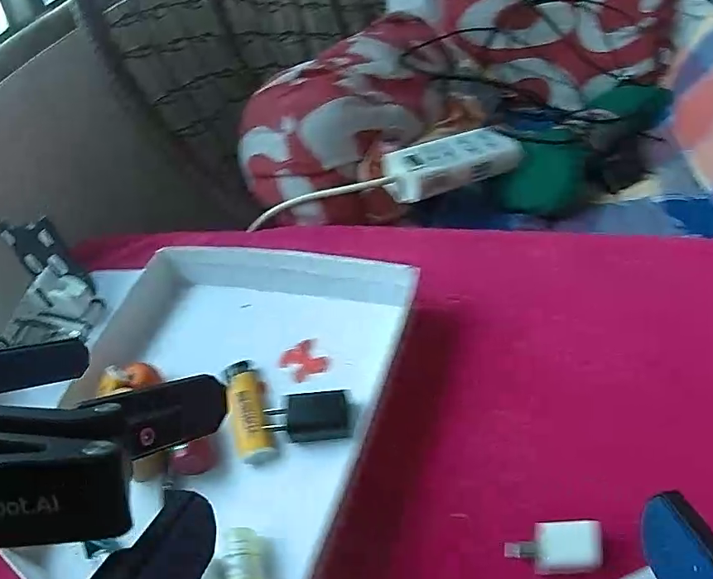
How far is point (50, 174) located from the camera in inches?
22.75

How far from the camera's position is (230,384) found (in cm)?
36.7

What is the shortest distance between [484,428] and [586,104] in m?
0.485

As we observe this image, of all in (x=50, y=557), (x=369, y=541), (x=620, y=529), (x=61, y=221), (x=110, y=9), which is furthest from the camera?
(x=61, y=221)

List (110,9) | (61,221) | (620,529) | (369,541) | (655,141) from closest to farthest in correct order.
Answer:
(620,529) < (369,541) < (110,9) < (655,141) < (61,221)

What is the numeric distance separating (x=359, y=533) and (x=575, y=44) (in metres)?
0.686

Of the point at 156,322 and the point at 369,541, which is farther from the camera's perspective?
the point at 156,322

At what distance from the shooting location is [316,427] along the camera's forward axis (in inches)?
12.56

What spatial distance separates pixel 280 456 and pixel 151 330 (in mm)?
197

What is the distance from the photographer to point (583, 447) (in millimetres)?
276

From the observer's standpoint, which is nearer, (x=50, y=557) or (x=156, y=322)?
(x=50, y=557)

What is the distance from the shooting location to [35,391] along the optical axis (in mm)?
432

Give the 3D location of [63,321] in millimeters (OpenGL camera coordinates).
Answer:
(-315, -25, -480)

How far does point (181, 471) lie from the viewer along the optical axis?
33.1 cm

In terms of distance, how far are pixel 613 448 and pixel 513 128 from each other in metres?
0.486

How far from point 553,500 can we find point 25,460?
269 mm

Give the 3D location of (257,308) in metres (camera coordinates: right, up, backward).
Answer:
(-0.084, -0.015, -0.431)

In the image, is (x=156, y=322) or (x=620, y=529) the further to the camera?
(x=156, y=322)

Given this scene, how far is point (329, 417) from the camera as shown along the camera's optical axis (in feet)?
1.050

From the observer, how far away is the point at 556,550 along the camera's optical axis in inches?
8.59

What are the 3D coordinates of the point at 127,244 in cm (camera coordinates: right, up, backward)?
(-27.3, 5.8, -56.2)

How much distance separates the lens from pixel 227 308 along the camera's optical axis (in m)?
0.441

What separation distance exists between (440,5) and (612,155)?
37.1cm
